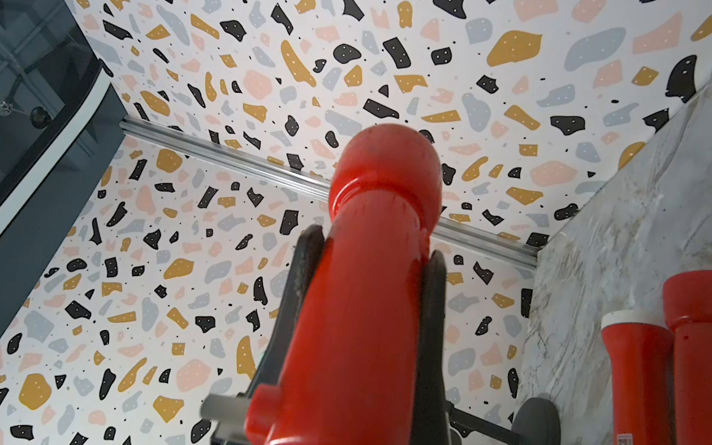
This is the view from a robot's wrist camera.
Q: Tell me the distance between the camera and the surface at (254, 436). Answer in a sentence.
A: The distance from the camera to the surface at (254, 436) is 8.4 centimetres.
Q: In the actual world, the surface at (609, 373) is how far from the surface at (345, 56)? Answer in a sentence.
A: The estimated distance from the surface at (345, 56) to the surface at (609, 373) is 49.4 centimetres.
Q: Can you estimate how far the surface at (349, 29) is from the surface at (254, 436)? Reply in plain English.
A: Straight-line distance, the surface at (254, 436) to the surface at (349, 29): 54.1 centimetres.
